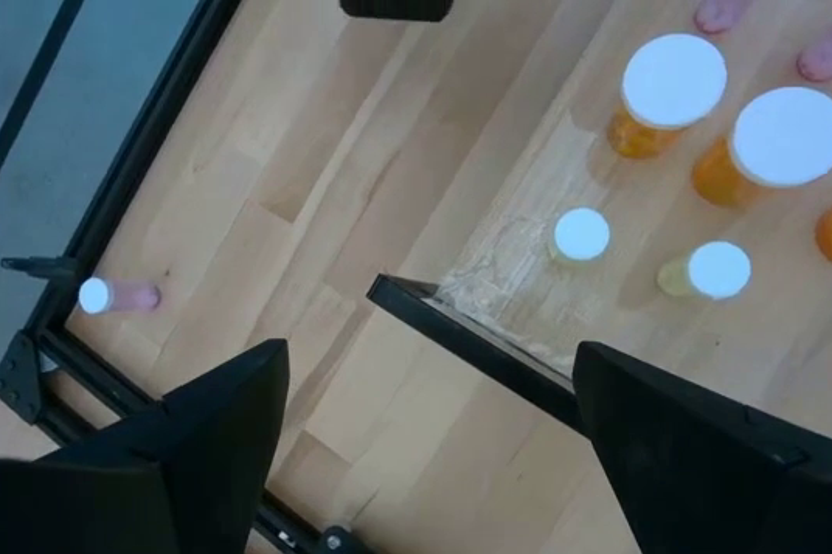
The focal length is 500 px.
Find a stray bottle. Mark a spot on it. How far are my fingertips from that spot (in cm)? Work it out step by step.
Where the fingertips would meet: at (431, 372), depth ≈ 11.0 cm
Stray bottle: at (676, 76), depth ≈ 24.2 cm
Forward = object depth − fingertip depth = 24.2 − 11.0 = 13.2 cm
Right of the fingertips ≈ 13.1 cm
Down from the fingertips ≈ -12.0 cm
Straight-line distance = √(forward² + right² + down²) = √(13.2² + 13.1² + (-12.0)²) = 22.1 cm
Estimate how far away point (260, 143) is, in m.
0.416
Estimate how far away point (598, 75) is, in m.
0.314
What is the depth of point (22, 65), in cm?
151.6
